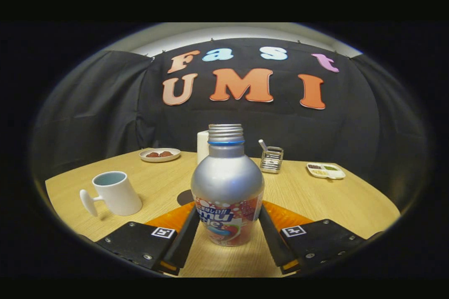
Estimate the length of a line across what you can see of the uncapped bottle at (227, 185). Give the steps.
Actual span ≈ 6.0 cm
Opposite edges: (190, 185), (264, 185)
Span in the image = 264 - 190 = 74 px
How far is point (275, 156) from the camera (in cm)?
51.3
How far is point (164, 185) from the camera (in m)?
0.36
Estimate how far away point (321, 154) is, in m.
0.74
